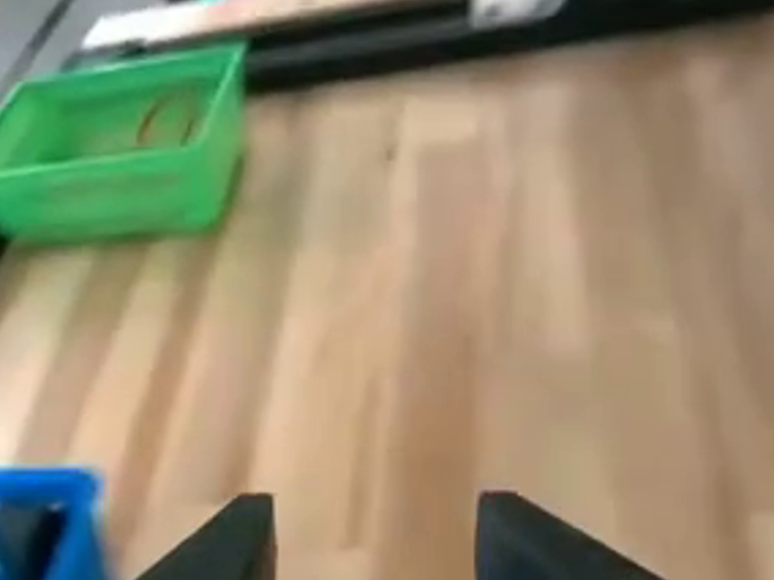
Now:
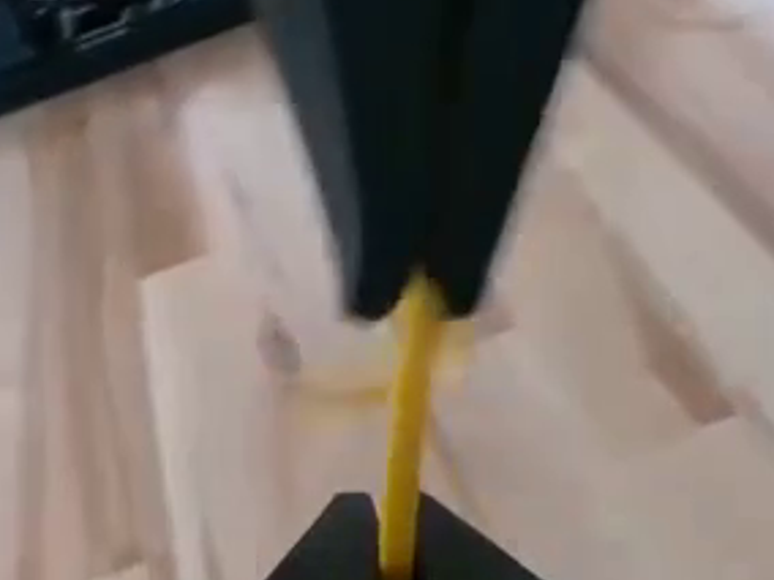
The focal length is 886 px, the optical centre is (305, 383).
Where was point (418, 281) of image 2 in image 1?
moved
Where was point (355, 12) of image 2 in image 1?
moved
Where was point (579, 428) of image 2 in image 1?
out of view
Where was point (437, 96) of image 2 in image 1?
moved
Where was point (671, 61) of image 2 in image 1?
out of view
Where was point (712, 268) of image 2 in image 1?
out of view
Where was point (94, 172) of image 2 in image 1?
[705, 119]
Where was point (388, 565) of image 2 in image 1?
on the gripper
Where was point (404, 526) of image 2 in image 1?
on the gripper
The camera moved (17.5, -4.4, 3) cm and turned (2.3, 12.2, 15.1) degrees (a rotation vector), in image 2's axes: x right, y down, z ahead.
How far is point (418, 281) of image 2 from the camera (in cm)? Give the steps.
Match in image 1: it moved, so can't triangulate
Depth by eye ≈ 8.3 cm
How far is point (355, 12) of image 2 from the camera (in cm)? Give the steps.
Match in image 1: it moved, so can't triangulate
Depth by eye ≈ 7.8 cm
